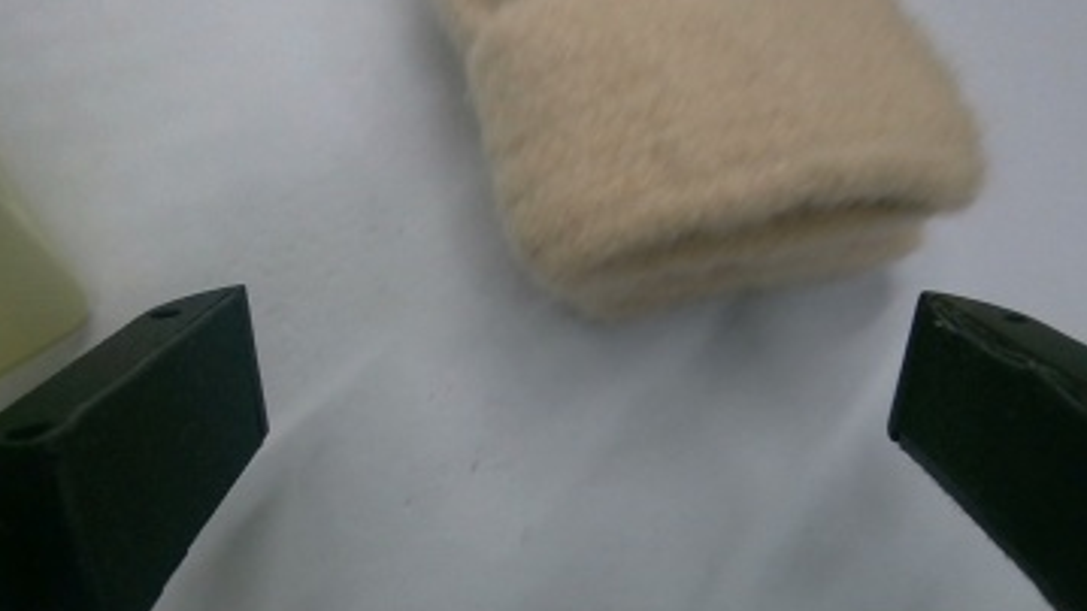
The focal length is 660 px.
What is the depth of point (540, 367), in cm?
11.9
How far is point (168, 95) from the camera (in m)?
0.141
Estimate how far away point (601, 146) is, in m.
0.092
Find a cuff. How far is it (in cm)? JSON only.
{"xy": [713, 149], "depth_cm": 8.8}
